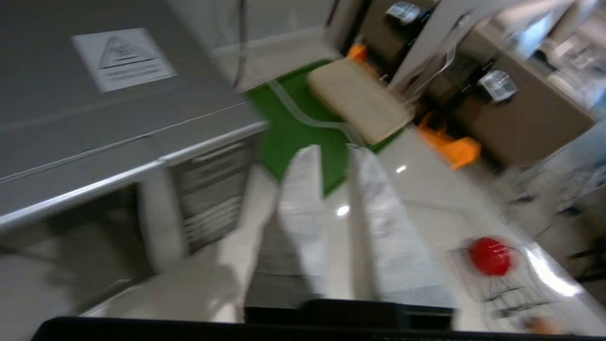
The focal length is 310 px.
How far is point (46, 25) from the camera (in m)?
0.307
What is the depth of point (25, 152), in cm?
22.2
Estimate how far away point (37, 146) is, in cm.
22.6
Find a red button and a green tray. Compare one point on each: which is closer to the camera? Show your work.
Red button: pixel (489, 255), depth ≈ 59.3 cm
Green tray: pixel (293, 128), depth ≈ 71.2 cm
Compare the depths: 59.3 < 71.2
Closer to the camera: red button
